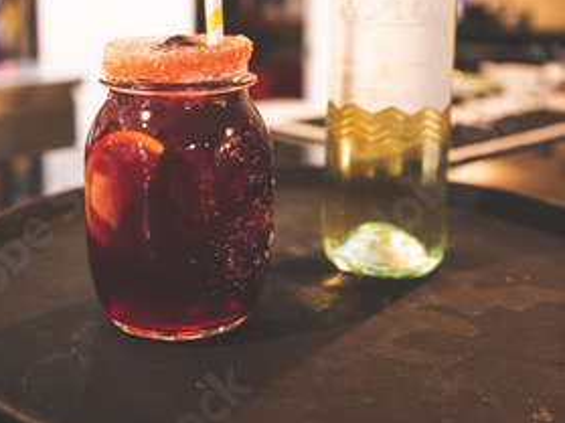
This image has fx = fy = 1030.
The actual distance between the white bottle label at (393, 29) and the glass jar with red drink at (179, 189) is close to 15.2 cm.
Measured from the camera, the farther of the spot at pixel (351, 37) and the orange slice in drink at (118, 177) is the spot at pixel (351, 37).
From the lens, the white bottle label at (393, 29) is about 54.1 cm away.
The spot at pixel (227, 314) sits 48.0 cm from the camera.
